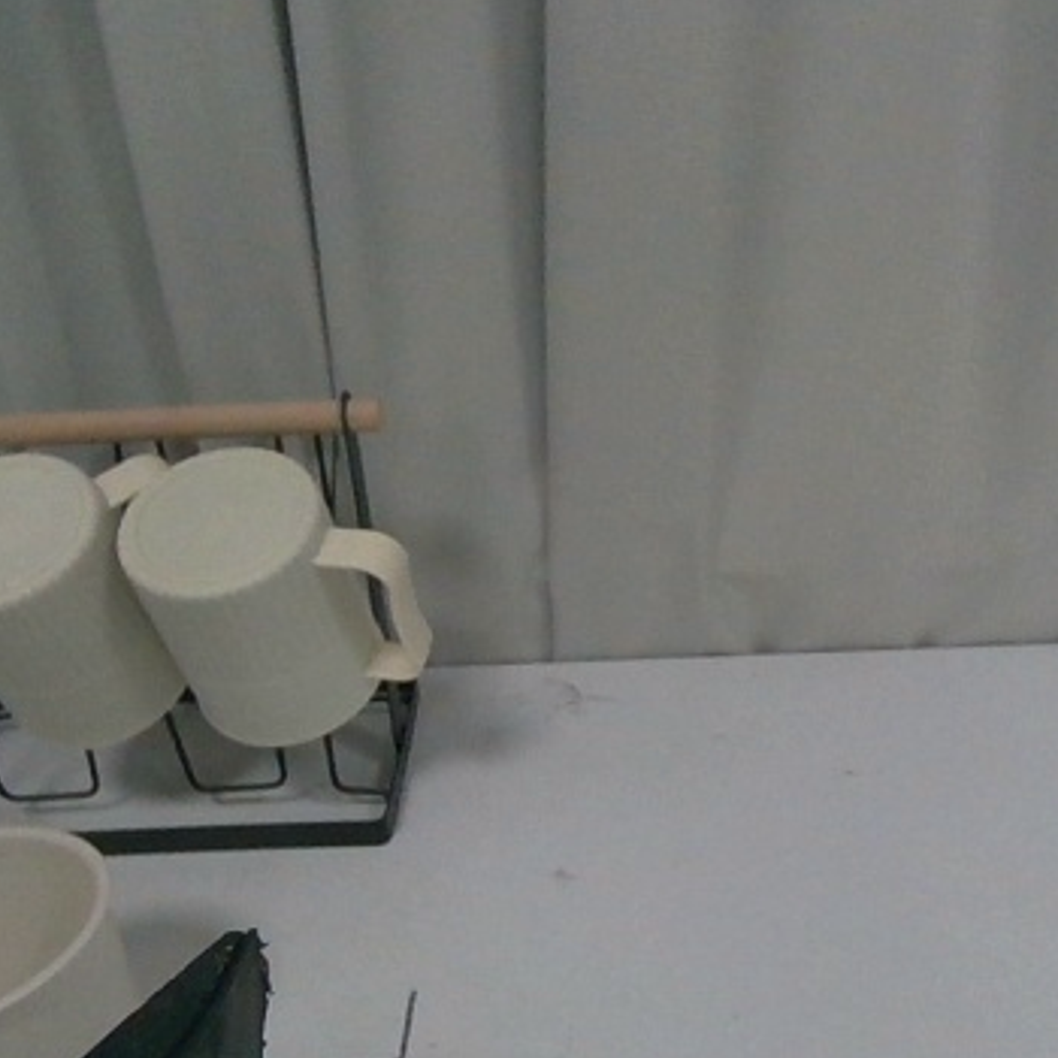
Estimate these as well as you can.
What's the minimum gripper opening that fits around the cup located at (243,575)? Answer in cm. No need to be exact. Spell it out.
Nine centimetres

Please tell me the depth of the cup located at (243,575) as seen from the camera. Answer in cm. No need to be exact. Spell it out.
Forty-three centimetres

